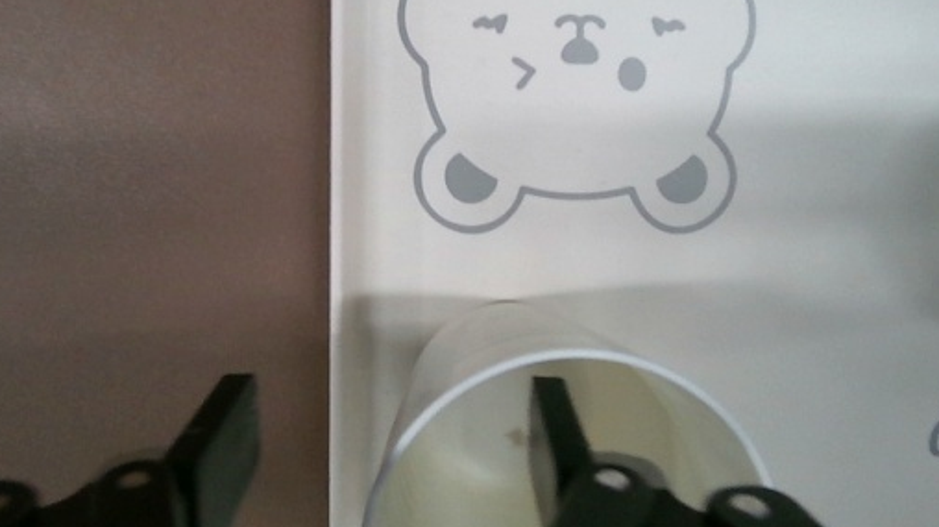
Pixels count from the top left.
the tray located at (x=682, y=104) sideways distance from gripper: right 82 millimeters
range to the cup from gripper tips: 50 millimeters
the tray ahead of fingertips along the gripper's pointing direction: 51 millimeters
